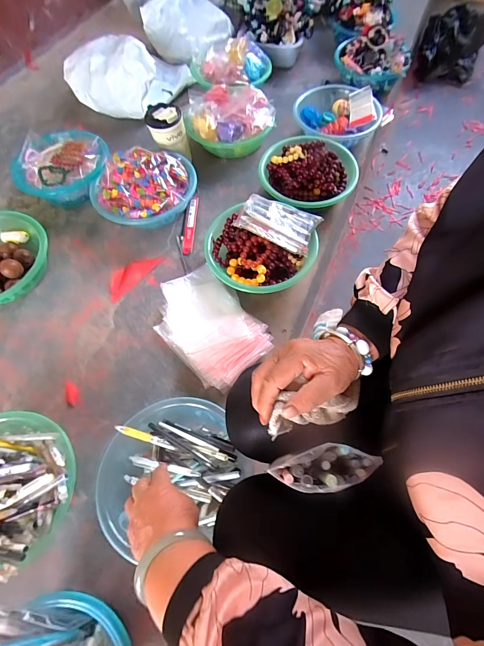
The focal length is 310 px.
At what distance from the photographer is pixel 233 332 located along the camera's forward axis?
24.35 inches

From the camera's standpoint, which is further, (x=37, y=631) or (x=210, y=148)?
(x=210, y=148)

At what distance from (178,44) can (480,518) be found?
4.683 ft

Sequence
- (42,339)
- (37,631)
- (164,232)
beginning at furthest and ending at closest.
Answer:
(164,232) > (42,339) > (37,631)

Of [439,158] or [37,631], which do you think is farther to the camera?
[439,158]

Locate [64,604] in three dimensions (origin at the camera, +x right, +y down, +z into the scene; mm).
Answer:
(-235, 384, 453)

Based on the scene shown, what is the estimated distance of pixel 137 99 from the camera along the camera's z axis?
98.0 centimetres

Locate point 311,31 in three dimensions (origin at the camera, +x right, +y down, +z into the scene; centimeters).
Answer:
(24.2, -96.5, 105.3)

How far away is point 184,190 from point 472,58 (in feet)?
4.849

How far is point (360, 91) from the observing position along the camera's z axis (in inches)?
34.63

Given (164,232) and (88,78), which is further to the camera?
(88,78)

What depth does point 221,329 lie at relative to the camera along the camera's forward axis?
63.1 cm

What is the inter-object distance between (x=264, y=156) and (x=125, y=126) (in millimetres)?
540

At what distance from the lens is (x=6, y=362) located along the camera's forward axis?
0.706m

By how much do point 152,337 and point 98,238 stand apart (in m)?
0.325

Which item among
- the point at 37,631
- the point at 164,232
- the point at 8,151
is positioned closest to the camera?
the point at 37,631

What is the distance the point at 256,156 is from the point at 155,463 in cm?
79.6

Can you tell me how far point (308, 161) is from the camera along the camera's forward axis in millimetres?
738

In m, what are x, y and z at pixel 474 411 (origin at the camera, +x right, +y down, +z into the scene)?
(0.152, 0.058, 0.184)

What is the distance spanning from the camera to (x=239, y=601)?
247 mm

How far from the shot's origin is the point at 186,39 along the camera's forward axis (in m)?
1.084

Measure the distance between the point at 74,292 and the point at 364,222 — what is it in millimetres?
846

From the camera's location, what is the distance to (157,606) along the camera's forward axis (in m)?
0.290
